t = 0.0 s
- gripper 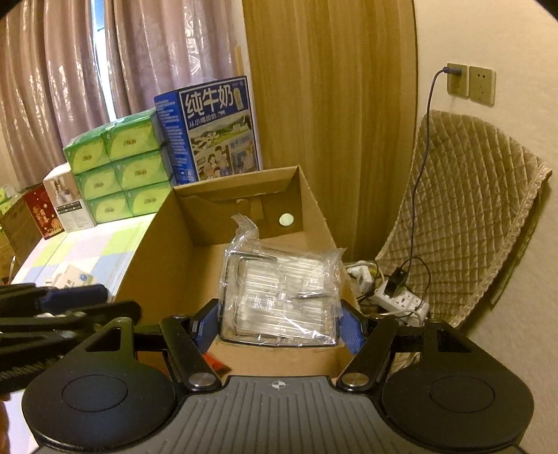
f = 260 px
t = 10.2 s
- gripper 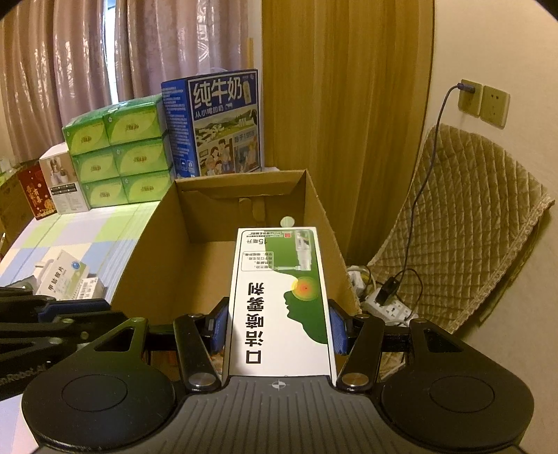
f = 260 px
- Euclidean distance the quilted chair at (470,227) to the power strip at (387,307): 0.30 metres.
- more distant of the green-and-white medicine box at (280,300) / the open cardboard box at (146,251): The open cardboard box.
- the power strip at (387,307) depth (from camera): 0.64 metres.
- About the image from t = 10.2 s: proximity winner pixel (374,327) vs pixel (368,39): Pixel (374,327).
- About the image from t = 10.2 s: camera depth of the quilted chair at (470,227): 0.48 metres.
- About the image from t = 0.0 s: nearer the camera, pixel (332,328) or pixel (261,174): Pixel (332,328).
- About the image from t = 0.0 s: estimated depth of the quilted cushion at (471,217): 0.47 metres.
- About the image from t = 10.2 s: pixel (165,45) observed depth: 1.01 metres.
